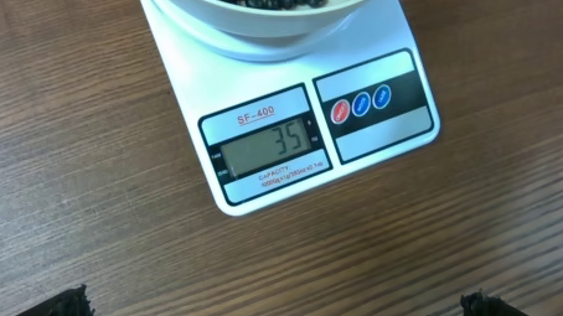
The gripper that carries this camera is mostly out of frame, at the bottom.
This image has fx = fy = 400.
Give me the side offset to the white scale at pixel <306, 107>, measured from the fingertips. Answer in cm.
1.2 cm right
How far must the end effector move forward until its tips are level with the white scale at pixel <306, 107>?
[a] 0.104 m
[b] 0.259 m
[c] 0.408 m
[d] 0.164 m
d
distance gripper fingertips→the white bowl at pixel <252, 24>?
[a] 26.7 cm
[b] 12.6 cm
b
